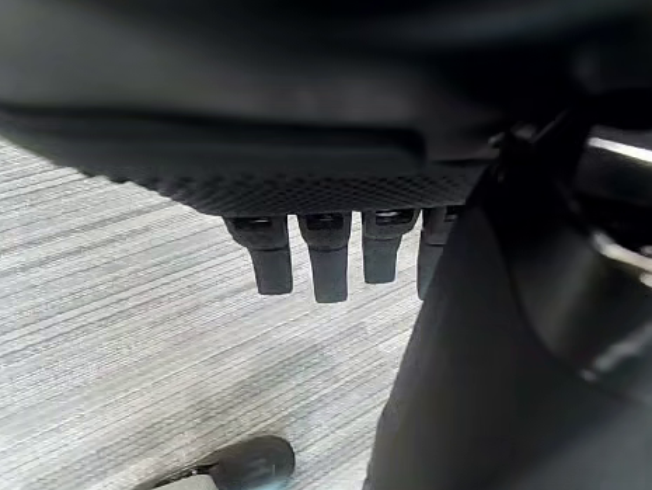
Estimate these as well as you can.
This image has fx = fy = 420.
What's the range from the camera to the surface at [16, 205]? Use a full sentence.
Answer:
The image puts the surface at [16, 205] at a depth of 56.0 centimeters.
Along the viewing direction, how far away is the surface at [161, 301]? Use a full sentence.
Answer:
Looking through the camera, the surface at [161, 301] is about 55.4 centimeters away.
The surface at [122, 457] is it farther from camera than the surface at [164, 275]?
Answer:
No.
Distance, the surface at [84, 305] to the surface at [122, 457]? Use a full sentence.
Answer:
The surface at [84, 305] and the surface at [122, 457] sit about 18.1 centimeters from each other.
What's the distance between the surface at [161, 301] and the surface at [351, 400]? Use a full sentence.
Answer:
The Euclidean distance from the surface at [161, 301] to the surface at [351, 400] measures 27.7 centimeters.
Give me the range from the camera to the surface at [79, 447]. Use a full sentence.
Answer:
The surface at [79, 447] has a depth from the camera of 47.5 centimeters.
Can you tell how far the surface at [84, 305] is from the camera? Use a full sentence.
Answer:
The distance between the lens and the surface at [84, 305] is 53.3 centimeters.
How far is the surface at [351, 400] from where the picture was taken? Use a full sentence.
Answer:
The surface at [351, 400] has a depth from the camera of 56.1 centimeters.
